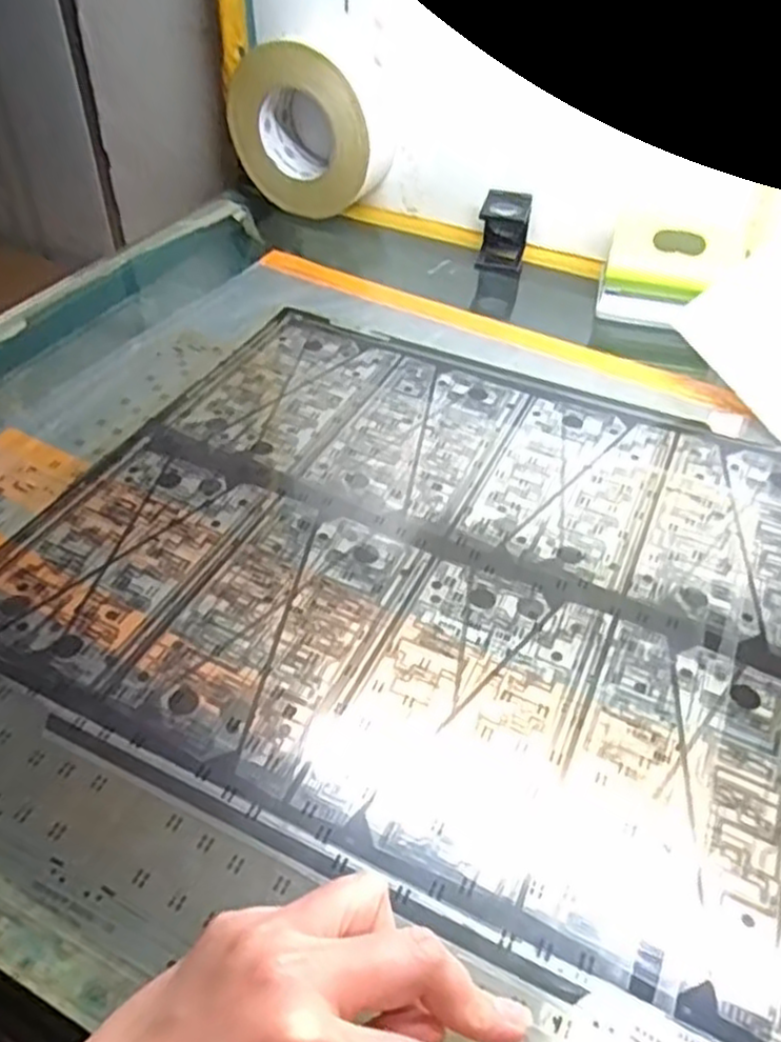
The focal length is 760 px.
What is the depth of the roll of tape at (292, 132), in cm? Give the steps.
Edge pixels: (303, 40), (304, 218)
Real size ≈ 15.9 cm
Apparent size = √((304 − 303)² + (218 − 40)²) = 178 px
Distance = focal length × real size / apparent size = 760 × 15.9 / 178 = 67.9 cm
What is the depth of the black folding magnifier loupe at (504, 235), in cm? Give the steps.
Edge pixels: (508, 191), (496, 271)
Real size ≈ 6.9 cm
Apparent size = √((508 − 496)² + (271 − 191)²) = 81 px
Distance = focal length × real size / apparent size = 760 × 6.9 / 81 = 64.7 cm
